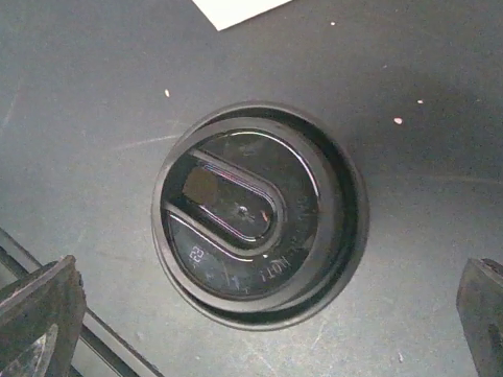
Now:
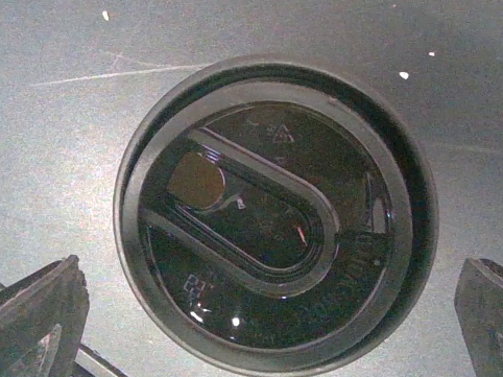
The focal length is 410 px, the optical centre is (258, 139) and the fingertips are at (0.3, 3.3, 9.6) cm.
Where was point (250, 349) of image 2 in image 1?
[233, 297]
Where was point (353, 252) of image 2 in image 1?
[296, 225]
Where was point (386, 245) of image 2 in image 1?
[317, 219]
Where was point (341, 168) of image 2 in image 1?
[287, 169]
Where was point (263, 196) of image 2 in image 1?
[241, 192]
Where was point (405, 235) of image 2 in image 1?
[328, 211]
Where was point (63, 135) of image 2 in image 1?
[135, 184]
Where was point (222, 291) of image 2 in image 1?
[214, 257]
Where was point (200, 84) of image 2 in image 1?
[204, 123]
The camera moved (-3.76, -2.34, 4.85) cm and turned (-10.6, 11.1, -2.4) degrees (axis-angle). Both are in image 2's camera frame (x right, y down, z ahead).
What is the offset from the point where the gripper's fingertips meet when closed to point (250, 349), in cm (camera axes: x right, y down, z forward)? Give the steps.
Same point in image 1: (233, 297)
Lens distortion: small
Without the rotation = (233, 297) rotated by (10.6, -11.1, 2.4) degrees = (150, 215)
Disparity in y = 215 - 349 = -134 px
Pixels from centre = 215 - 139 = 76 px
Depth = (focal length × move down - pixels from centre × move ahead) / disparity = (410 × (-2.34) - 76 × 4.85) / (-134) = (-959.4 - 368.6) / (-134) = -1328 / (-134) = 9.9 cm
Right of the camera = (x - centre x) × depth / focal length = (250 - 258) × 9.9 / 410 = -0.2 cm
Down from the camera = (y - centre y) × depth / focal length = (349 - 139) × 9.9 / 410 = 5.1 cm
From the fingertips = (right, down, depth) - fingertips = (-0.2, 5.1, 9.9) - (0.3, 3.3, 9.6) = (-0.5, 1.8, 0.3) cm
Would closing now pinch that exact spot? maybe
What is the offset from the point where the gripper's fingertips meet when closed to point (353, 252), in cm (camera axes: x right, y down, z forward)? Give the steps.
Same point in image 1: (296, 225)
Lens distortion: small
Without the rotation = (296, 225) rotated by (10.6, -11.1, 2.4) degrees = (214, 148)
Disparity in x = 214 - 353 = -139 px
Pixels from centre = 214 - 258 = -44 px
Depth = (focal length × move right - pixels from centre × move ahead) / disparity = (410 × (-3.76) - (-44) × 4.85) / (-139) = (-1541.6 - (-213.4)) / (-139) = -1328.2 / (-139) = 9.6 cm
Right of the camera = (x - centre x) × depth / focal length = (353 - 258) × 9.6 / 410 = 2.2 cm
Down from the camera = (y - centre y) × depth / focal length = (252 - 139) × 9.6 / 410 = 2.6 cm
From the fingertips = (right, down, depth) - fingertips = (2.2, 2.6, 9.6) - (0.3, 3.3, 9.6) = (1.9, -0.7, 0.0) cm
Would closing now pinch that exact spot? yes
